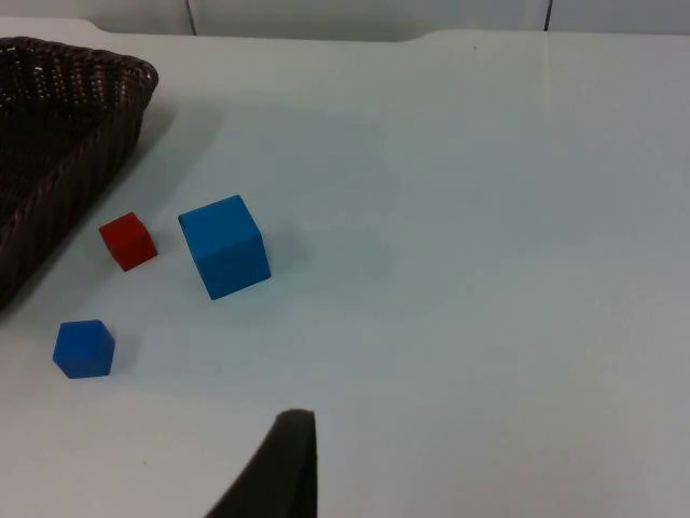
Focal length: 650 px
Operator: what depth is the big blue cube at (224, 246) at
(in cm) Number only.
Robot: 46.5
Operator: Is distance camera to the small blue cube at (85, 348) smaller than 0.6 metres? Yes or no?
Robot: yes
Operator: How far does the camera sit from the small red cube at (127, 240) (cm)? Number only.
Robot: 50.5
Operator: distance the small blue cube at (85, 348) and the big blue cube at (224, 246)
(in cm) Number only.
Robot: 11.4
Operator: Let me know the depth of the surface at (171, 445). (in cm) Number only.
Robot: 42.1
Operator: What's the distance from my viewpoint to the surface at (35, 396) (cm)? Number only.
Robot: 45.0
